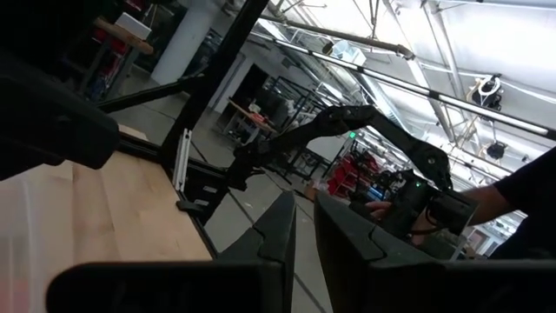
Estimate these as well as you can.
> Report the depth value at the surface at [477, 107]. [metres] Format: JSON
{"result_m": 3.90}
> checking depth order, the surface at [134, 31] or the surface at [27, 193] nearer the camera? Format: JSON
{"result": "surface at [27, 193]"}
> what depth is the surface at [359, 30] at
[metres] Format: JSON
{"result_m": 4.62}
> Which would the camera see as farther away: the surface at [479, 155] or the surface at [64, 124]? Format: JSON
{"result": "surface at [479, 155]"}
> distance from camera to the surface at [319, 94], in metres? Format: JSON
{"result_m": 5.24}
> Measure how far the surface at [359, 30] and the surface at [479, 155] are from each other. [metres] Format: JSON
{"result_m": 2.92}
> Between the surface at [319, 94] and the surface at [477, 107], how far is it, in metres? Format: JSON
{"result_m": 2.48}
